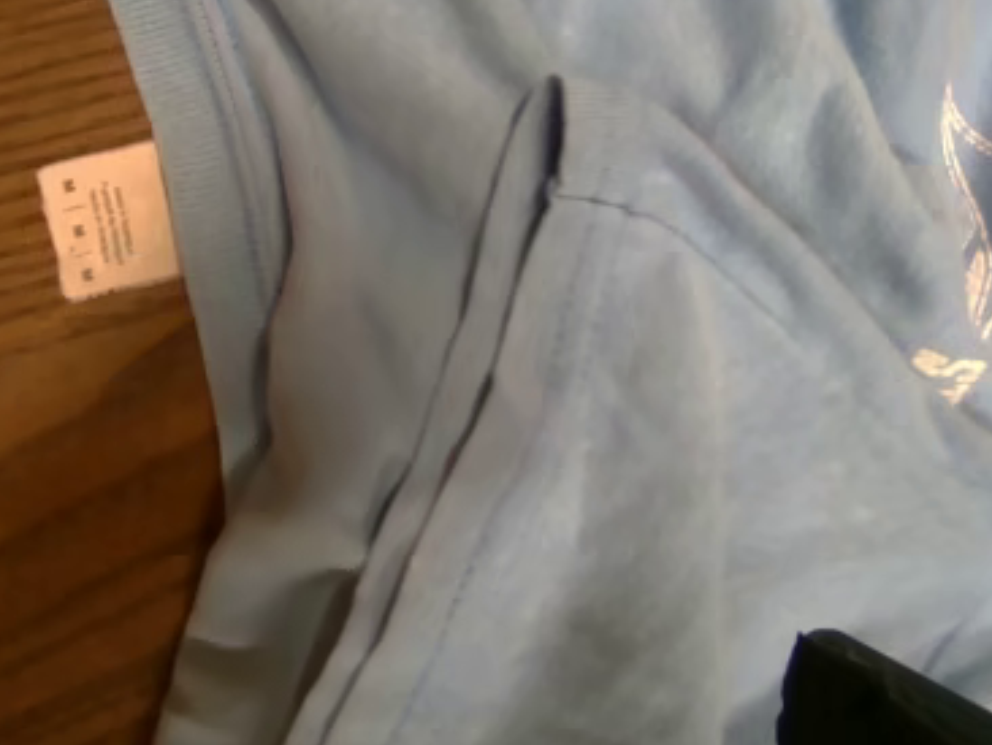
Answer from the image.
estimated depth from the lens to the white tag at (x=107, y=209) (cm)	16.6
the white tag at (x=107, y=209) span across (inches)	0.9
